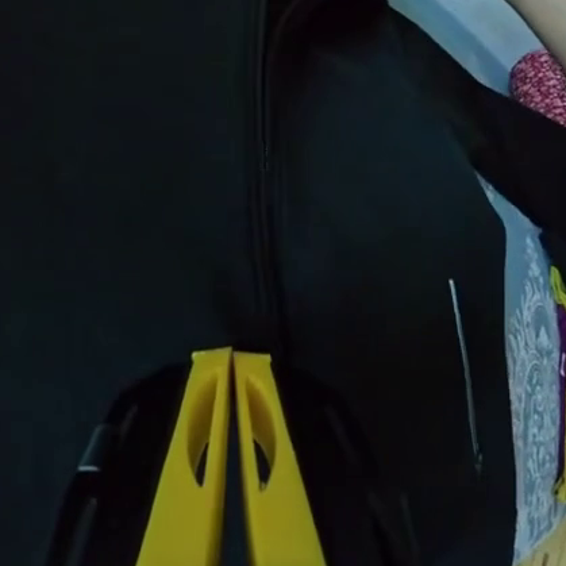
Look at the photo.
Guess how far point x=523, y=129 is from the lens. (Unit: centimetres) 53.4
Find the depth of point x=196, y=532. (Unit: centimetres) 6.0
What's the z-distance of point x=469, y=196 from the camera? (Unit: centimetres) 38.4
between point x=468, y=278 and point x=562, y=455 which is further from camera point x=562, y=455
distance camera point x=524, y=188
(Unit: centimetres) 55.9
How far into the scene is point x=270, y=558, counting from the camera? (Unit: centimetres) 5.7
